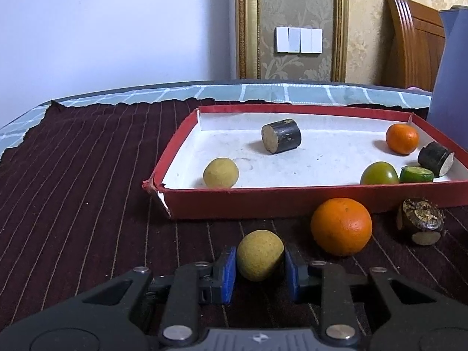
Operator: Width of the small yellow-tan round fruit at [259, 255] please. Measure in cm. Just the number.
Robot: 2.4
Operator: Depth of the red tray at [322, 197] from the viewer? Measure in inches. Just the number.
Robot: 7.8
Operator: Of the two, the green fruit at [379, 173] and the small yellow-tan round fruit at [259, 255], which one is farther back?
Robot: green fruit
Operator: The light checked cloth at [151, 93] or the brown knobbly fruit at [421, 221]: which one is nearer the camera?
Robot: brown knobbly fruit
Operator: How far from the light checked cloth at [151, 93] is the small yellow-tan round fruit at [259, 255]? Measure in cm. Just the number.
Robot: 56.0
